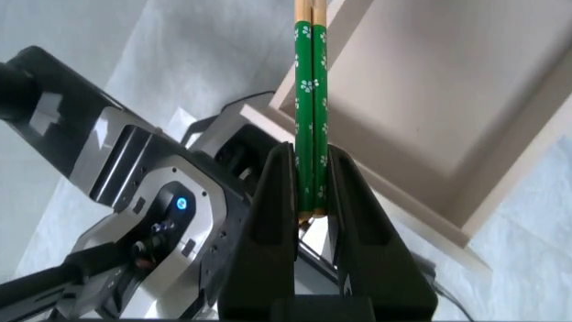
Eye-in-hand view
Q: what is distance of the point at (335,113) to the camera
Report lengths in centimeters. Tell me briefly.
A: From where the picture was taken, the point at (335,113) is about 60.0 cm away.
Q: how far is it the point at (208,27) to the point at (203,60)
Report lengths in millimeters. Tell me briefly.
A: As the crow flies, the point at (208,27) to the point at (203,60) is 120 mm.
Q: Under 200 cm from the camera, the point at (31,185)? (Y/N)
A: Y
